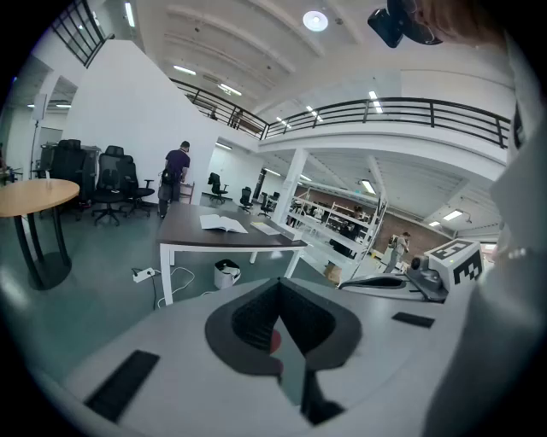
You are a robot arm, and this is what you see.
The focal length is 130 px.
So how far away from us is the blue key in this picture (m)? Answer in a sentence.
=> I can't spot any blue key.
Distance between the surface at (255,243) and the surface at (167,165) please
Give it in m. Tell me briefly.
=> Around 2.47m, point to point.
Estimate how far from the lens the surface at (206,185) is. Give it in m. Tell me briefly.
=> About 5.41m.
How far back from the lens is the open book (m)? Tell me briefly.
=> About 0.98m from the camera.
